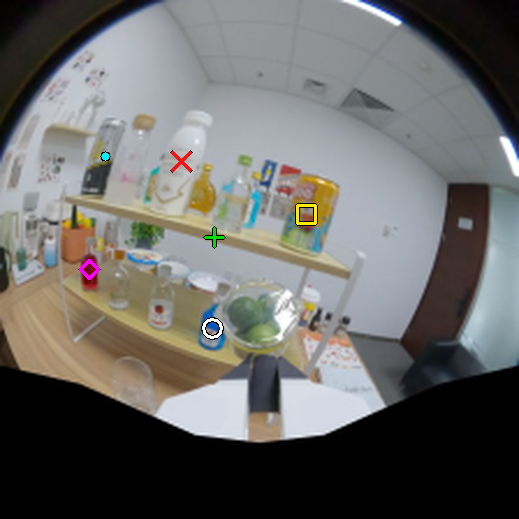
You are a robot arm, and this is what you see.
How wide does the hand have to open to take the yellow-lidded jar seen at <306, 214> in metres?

0.049

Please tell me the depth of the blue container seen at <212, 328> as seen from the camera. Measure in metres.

0.257

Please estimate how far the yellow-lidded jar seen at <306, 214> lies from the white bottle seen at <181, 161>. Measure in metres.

0.163

